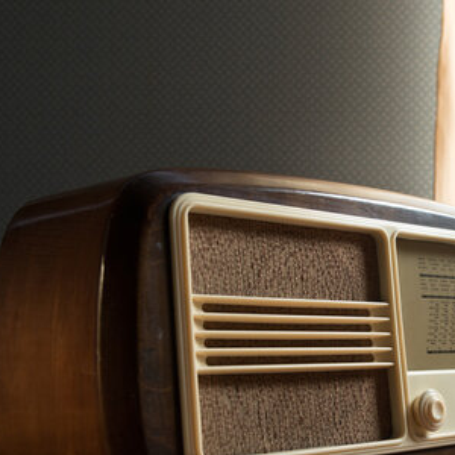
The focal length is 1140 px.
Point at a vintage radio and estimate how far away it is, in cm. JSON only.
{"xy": [261, 348], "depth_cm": 102.0}
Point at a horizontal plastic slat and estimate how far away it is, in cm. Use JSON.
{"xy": [288, 367], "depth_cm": 103.3}
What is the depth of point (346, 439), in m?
1.08
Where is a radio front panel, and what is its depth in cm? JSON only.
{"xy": [346, 335], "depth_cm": 108.7}
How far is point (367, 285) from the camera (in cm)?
112.9
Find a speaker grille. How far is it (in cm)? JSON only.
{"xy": [288, 337], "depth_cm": 104.0}
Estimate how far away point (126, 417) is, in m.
0.92
